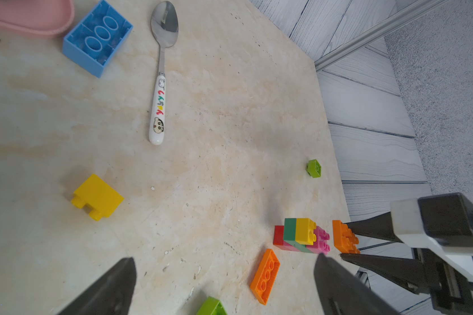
What side-to-side motion aligns the claw with the spoon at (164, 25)?
=> Should be 72 mm to the left.
Gripper needs to go left or right to reach the orange oblong brick at (345, 239)?
=> Looks like right.
Is the pink tray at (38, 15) rightward of where the gripper currently is? Answer yes or no.
=> no
fingertips to the orange oblong brick at (345, 239), forward component along the tool axis only?
=> Approximately 98 mm.
